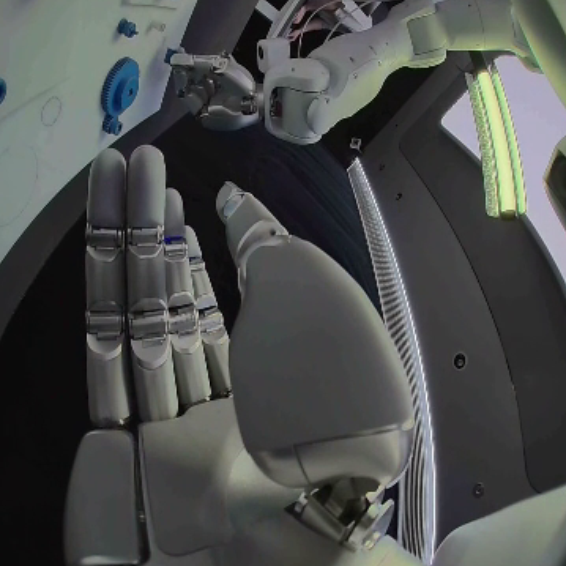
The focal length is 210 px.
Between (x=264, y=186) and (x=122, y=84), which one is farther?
(x=264, y=186)

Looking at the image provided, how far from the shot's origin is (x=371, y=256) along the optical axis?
1872 millimetres

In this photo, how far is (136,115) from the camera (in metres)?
0.237

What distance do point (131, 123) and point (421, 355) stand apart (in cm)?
163.5

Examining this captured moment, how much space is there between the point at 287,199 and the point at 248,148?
1.225 ft

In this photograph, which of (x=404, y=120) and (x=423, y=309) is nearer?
(x=423, y=309)

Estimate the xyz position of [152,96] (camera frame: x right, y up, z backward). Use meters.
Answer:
(-0.204, 0.246, -0.250)

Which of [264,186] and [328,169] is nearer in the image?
[264,186]

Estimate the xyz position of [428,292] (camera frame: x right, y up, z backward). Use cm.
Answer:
(105.0, -6.2, -136.8)

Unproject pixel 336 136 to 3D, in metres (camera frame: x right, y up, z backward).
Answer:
(0.787, 1.595, -2.650)

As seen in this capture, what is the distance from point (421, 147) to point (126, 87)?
2.524 metres

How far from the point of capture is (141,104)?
232mm

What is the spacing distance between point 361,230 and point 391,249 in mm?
343

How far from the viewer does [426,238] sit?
151.7cm

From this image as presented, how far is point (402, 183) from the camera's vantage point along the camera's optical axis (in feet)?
6.260

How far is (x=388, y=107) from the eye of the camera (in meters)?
2.339

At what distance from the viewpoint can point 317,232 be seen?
135.3cm

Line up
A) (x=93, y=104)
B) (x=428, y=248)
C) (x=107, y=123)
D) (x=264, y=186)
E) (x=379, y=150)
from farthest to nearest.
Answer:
(x=379, y=150) > (x=428, y=248) > (x=264, y=186) > (x=107, y=123) > (x=93, y=104)

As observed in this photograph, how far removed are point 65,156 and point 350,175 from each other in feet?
9.788

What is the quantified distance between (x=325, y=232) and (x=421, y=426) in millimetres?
1149

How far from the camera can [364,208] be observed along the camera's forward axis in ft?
7.275

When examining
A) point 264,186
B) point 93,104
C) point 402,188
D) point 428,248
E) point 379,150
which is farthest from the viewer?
point 379,150

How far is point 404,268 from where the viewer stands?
1.596 metres
